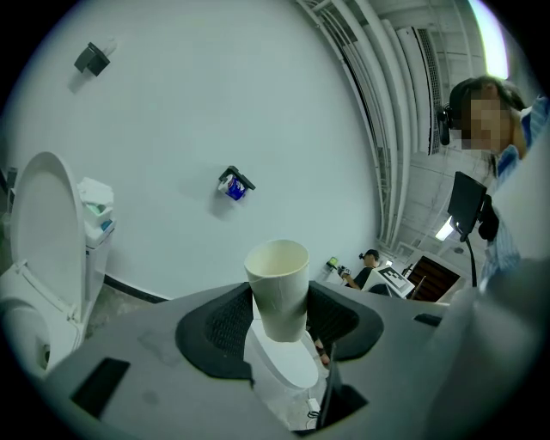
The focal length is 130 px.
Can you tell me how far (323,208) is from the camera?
4.130ft

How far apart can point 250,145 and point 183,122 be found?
1.226ft

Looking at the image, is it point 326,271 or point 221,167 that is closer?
point 221,167

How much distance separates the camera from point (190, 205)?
62.2 centimetres

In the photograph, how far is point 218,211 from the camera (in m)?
0.725

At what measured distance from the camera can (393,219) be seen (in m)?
2.185

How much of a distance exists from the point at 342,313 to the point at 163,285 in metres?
1.081

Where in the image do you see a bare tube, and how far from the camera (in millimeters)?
(277, 287), 71 millimeters

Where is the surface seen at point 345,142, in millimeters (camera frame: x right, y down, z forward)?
(691, -782, 1108)

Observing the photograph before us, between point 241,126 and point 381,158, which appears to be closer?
point 241,126

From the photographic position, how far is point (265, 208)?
2.921 feet

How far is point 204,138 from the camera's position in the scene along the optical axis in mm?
539

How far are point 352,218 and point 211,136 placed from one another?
1918 millimetres

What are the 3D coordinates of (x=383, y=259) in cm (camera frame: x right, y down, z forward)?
(370.2, 138.3, 368.0)

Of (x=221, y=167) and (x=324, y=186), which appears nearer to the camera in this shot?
(x=221, y=167)

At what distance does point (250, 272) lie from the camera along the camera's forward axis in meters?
0.076

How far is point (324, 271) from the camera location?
6.124 feet

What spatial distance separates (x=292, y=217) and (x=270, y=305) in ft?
3.275
